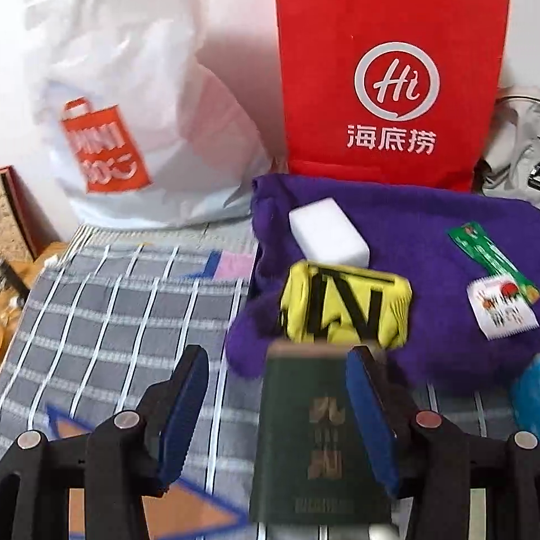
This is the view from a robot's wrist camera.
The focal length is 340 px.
Starting at the middle of the photo, does the path to the grey checked cloth at [107, 323] head away from or towards the right border?
Options: towards | away from
Answer: away from
After spinning the image a half circle, would the red paper bag at [389, 58] lie right or left of centre?
Options: left | right
Answer: left
